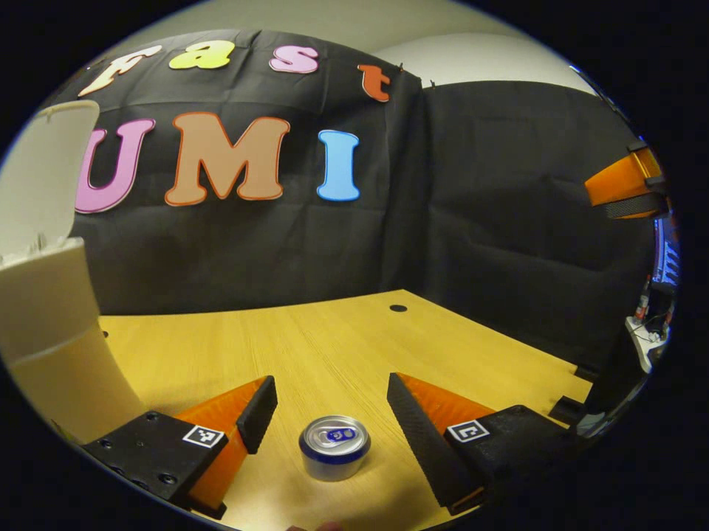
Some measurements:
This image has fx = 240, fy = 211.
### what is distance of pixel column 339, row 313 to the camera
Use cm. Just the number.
62.5

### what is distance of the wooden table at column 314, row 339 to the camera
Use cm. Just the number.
47.3

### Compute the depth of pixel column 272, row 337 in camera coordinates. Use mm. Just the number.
458

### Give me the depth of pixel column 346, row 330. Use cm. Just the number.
53.0

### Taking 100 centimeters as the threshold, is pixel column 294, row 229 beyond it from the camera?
no

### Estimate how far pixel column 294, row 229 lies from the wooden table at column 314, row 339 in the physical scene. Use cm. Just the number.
36.1

